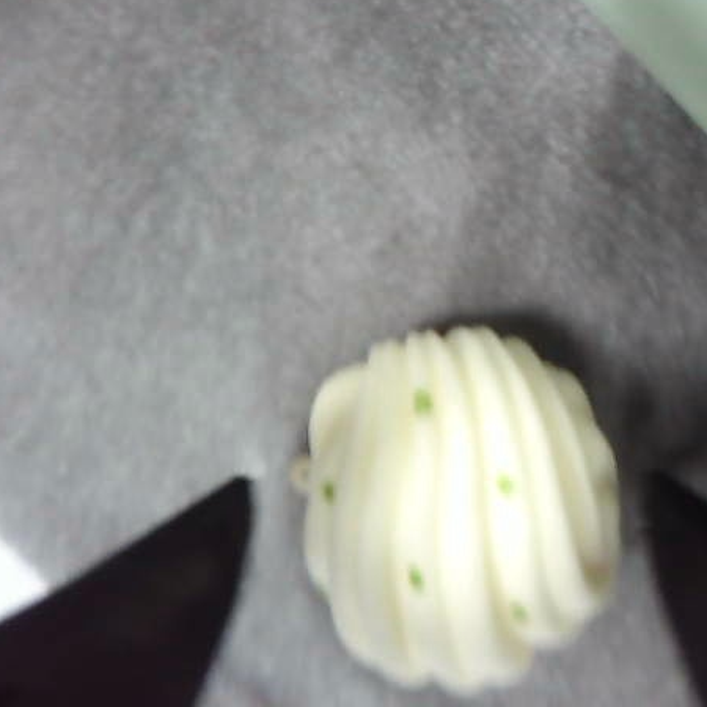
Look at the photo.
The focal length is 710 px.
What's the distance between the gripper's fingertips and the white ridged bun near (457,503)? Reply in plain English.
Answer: The straight-line distance between the gripper tips and the white ridged bun near (457,503) is 1.9 centimeters.
